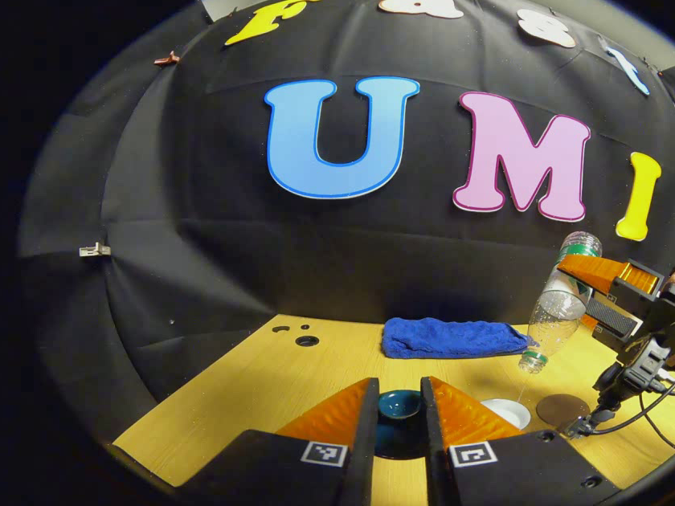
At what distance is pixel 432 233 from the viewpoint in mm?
484

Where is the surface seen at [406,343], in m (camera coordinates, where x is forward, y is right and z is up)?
(0.467, 0.131, -0.207)

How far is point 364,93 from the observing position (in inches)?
16.31

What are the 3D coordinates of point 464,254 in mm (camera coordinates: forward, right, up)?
(487, 264, -2)

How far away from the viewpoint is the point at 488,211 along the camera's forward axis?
1.448 feet

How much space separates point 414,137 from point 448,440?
1.672ft

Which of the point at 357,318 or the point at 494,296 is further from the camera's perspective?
the point at 357,318

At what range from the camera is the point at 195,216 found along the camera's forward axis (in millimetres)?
529

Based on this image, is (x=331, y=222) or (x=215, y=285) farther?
(x=215, y=285)

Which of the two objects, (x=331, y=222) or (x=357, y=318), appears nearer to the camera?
(x=331, y=222)

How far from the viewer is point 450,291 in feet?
1.73

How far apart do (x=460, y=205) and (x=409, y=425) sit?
461 mm

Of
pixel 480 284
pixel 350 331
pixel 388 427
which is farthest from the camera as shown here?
pixel 350 331

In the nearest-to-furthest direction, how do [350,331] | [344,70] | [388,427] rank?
[388,427]
[344,70]
[350,331]

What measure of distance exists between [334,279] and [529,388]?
1.540 ft

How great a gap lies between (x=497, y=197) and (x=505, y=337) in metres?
0.35

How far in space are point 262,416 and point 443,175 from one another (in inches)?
21.80

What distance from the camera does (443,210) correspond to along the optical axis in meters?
0.46

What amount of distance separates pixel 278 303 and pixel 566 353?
0.70m

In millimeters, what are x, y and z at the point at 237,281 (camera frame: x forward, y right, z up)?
(593, -250, -76)

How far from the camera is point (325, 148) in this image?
46.0 cm

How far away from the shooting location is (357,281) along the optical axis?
56.3cm

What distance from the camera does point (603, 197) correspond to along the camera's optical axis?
0.34m
